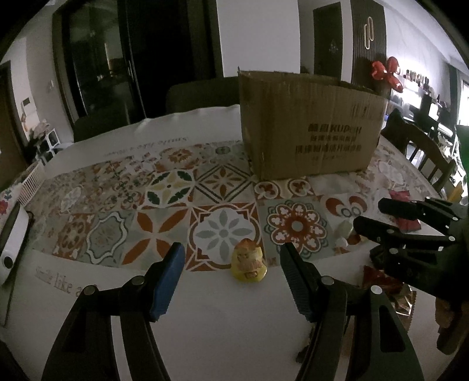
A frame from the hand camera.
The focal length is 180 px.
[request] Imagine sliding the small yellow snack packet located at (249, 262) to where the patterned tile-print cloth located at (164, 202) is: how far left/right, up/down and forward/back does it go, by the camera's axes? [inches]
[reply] 4.6 left, 2.2 up and 3.6 forward
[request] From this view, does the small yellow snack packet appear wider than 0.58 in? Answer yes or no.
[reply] yes
